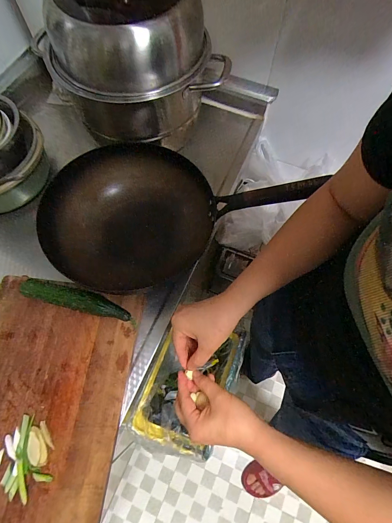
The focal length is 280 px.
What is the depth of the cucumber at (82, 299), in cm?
48.5
